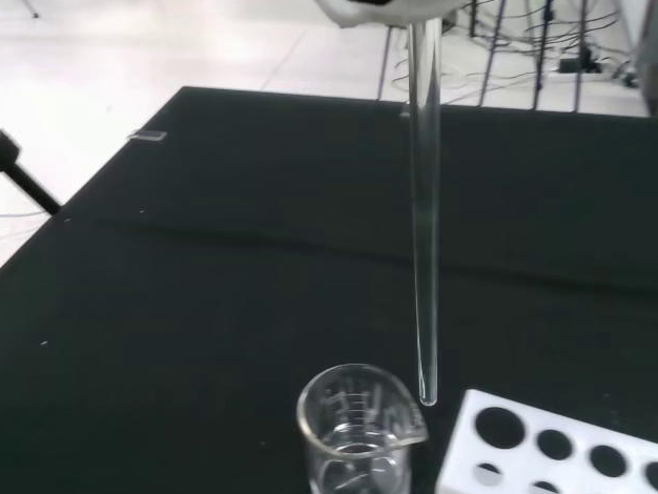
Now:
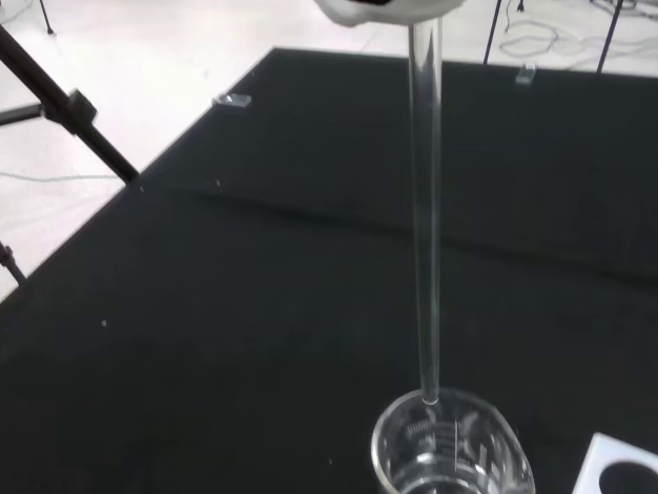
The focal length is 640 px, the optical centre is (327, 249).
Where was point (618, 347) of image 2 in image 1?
[492, 331]
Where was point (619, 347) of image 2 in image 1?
[493, 331]
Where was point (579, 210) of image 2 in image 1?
[459, 223]
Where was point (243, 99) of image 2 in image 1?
[158, 134]
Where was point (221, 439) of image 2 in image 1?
[163, 435]
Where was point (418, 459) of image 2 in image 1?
[337, 429]
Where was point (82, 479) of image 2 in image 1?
[36, 481]
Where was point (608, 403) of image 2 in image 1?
[485, 375]
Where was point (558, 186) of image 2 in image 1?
[441, 204]
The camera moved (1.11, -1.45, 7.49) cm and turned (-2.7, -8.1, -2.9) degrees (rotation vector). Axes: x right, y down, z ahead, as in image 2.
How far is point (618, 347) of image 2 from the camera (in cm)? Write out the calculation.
In image 1: (492, 331)
Lens distortion: small
Corrected for the turn = (492, 331) rotated by (2.7, 8.1, 2.9) degrees = (588, 315)
Shift in y = 315 − 347 = -32 px
Pixels from centre = 315 − 249 = 66 px
Depth = (focal length × move down − pixels from centre × move ahead) ÷ shift = (640 × (-1.45) − 66 × 7.49) ÷ (-32) = (-928 − 494.34) ÷ (-32) = -1422.34 ÷ (-32) = 44.4 cm
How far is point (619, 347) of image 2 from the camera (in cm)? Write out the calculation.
In image 1: (493, 331)
Lens distortion: small
Corrected for the turn = (493, 331) rotated by (2.7, 8.1, 2.9) degrees = (589, 315)
Shift in y = 315 − 347 = -32 px
Pixels from centre = 315 − 249 = 66 px
Depth = (focal length × move down − pixels from centre × move ahead) ÷ shift = (640 × (-1.45) − 66 × 7.49) ÷ (-32) = (-928 − 494.34) ÷ (-32) = -1422.34 ÷ (-32) = 44.4 cm
